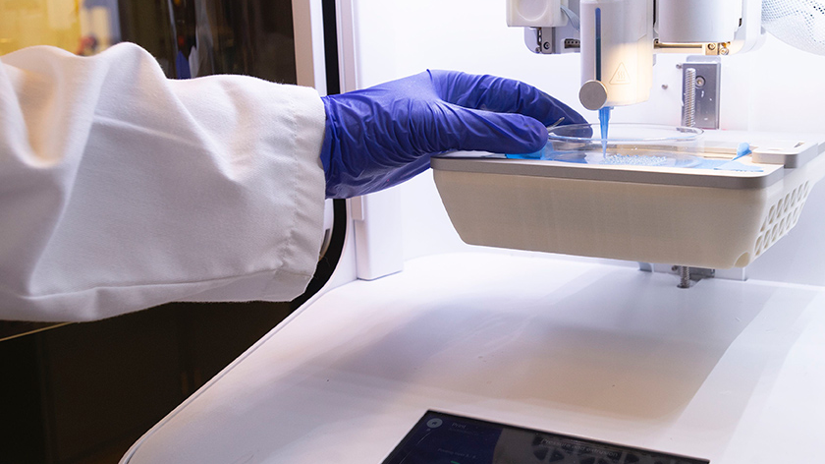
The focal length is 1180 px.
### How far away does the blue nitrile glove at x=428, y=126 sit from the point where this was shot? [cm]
69.2 centimetres

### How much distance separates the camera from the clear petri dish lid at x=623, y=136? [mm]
756 millimetres

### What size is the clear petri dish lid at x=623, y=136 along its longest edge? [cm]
9.6 centimetres

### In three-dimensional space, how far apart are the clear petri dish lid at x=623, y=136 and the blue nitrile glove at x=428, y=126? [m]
0.134 metres

